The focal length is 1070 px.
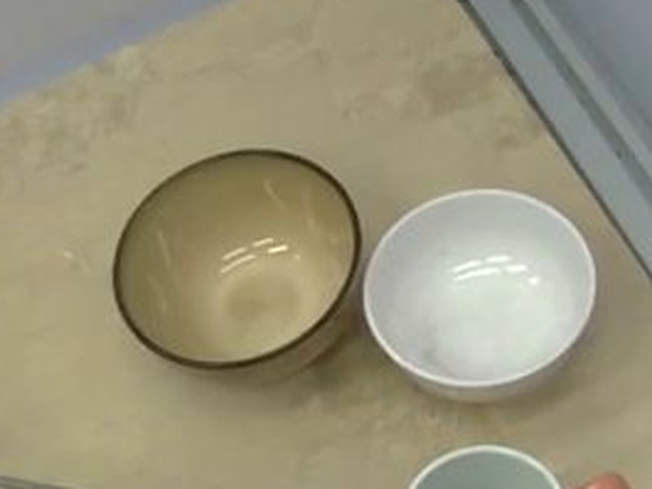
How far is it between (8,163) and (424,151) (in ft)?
0.889

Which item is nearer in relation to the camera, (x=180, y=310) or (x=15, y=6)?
(x=180, y=310)

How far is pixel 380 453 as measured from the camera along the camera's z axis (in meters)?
0.538

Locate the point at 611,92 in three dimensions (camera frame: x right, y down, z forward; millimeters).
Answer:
(171, -89, 664)

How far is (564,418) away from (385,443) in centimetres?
9.1

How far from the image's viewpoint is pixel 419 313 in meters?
0.552

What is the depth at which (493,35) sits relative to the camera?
697 millimetres

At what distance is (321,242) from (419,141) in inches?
4.27

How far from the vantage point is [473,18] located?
0.715m

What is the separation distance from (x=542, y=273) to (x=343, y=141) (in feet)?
0.548

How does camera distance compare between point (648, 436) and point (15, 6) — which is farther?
point (15, 6)

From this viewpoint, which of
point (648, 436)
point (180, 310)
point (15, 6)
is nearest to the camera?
point (648, 436)

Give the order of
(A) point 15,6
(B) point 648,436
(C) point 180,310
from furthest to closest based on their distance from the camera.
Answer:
1. (A) point 15,6
2. (C) point 180,310
3. (B) point 648,436

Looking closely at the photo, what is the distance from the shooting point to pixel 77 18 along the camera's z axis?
0.720 metres

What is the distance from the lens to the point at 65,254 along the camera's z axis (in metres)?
0.650

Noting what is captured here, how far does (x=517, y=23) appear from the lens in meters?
0.701

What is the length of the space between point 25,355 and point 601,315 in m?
0.324

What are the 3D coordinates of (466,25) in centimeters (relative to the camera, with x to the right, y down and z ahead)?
(8.6, -13.3, 68.8)

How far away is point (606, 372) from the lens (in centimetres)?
54.0

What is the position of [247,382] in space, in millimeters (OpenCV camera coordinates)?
(-40, 71, 537)

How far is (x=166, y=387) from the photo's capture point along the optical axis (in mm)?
584

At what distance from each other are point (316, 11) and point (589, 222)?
0.793 ft
